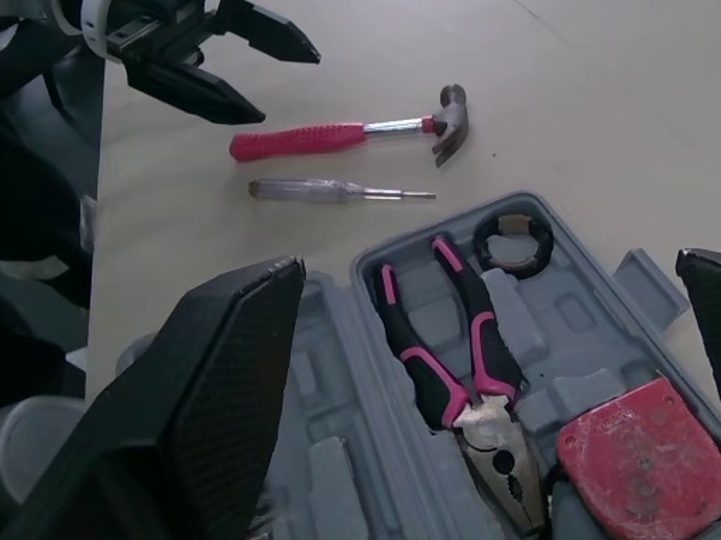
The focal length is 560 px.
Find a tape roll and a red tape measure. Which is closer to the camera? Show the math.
Tape roll: at (514, 237), depth ~ 32.4 cm
Red tape measure: at (641, 477), depth ~ 21.8 cm
Compare the depths: 21.8 < 32.4
Answer: red tape measure
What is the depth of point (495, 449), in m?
0.234
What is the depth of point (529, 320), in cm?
27.7
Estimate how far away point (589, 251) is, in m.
0.296
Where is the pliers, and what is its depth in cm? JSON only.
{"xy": [490, 348], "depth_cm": 26.1}
